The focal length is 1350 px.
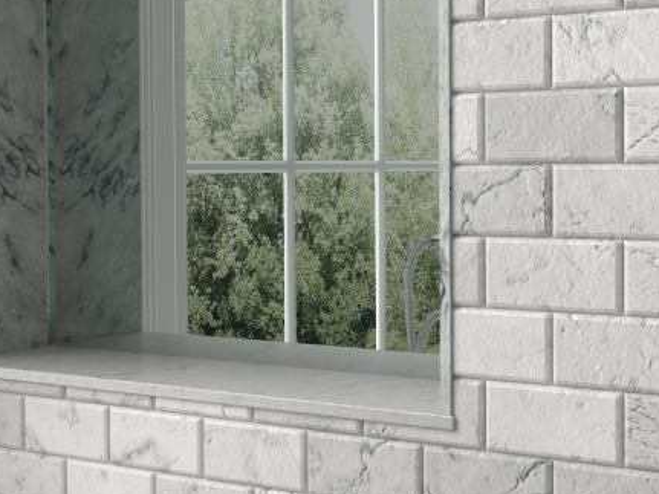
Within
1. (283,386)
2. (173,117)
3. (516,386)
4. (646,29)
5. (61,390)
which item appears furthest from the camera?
(173,117)

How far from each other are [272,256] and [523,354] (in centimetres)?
45

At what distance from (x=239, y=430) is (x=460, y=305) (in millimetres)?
295

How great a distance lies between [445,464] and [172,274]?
0.53 metres

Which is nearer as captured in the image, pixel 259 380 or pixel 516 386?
pixel 516 386

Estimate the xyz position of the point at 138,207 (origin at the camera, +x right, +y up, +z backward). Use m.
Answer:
(-0.24, 0.05, -1.72)

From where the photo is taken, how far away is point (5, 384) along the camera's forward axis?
161 cm

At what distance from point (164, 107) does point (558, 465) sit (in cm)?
72

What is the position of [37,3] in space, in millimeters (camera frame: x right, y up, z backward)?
(-388, 323, -1776)

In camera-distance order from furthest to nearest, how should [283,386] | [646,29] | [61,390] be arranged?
[61,390] > [283,386] > [646,29]

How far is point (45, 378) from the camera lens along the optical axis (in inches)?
61.8

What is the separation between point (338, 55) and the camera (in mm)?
1552

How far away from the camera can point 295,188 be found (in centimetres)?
159

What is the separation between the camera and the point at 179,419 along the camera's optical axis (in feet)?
4.82

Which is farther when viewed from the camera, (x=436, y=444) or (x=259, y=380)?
(x=259, y=380)

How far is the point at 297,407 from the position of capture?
138cm

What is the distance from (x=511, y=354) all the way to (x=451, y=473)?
133 millimetres

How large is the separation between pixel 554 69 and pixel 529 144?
0.07 m

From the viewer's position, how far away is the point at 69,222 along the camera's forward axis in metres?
1.79

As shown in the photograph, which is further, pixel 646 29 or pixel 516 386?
pixel 516 386

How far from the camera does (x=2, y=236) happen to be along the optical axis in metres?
1.74

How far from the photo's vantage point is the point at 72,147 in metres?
1.78

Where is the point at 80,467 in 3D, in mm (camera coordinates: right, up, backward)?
(-286, -252, -1553)
